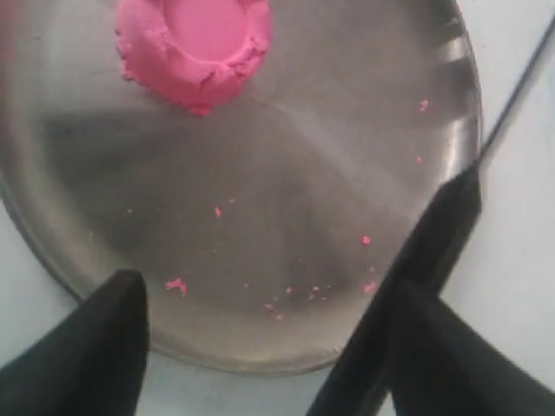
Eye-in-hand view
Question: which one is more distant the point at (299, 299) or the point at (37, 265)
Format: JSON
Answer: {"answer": "point at (299, 299)"}

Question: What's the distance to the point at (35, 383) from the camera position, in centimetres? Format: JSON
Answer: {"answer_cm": 8.2}

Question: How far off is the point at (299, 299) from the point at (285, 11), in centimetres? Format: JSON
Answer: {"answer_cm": 15.9}

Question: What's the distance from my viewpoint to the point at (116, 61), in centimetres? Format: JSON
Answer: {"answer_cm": 27.8}

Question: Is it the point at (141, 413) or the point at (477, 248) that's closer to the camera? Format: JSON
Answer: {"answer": "point at (141, 413)"}

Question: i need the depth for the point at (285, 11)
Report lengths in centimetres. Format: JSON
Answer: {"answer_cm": 32.3}

